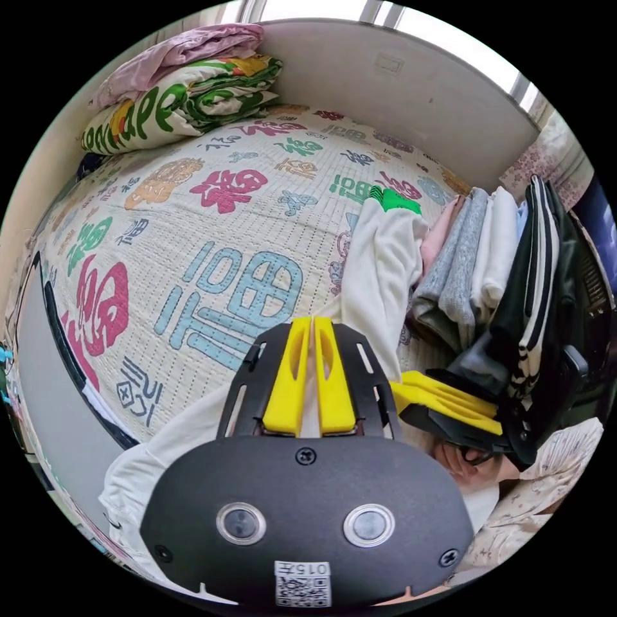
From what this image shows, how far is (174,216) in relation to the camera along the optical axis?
1.054 ft

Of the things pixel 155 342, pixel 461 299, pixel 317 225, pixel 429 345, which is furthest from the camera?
pixel 317 225

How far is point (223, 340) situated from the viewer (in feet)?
0.834

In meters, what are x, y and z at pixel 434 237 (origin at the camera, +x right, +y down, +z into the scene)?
(0.287, -0.179, 0.336)

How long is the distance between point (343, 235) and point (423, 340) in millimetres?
271

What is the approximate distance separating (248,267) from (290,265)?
0.251 feet

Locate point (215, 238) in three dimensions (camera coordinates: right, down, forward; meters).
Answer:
(-0.191, -0.155, 0.315)

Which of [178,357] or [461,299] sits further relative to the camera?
[178,357]

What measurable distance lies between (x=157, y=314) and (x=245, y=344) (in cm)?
17.2

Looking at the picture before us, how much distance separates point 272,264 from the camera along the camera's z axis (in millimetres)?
313

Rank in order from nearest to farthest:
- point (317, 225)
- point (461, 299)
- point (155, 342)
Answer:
point (461, 299) < point (155, 342) < point (317, 225)

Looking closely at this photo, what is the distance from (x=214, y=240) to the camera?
312mm

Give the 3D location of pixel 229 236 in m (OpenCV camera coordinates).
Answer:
(-0.163, -0.156, 0.320)

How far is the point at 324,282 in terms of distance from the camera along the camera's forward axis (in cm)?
31.8

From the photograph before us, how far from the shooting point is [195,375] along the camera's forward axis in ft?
0.740

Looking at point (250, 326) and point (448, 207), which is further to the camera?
point (448, 207)

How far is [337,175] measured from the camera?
1.496 ft

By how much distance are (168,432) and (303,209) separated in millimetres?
495

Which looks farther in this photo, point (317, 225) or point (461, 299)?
point (317, 225)

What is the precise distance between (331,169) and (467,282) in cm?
52.1

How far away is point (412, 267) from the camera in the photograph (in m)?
0.282

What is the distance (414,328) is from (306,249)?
26.0 centimetres

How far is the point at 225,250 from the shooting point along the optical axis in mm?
308
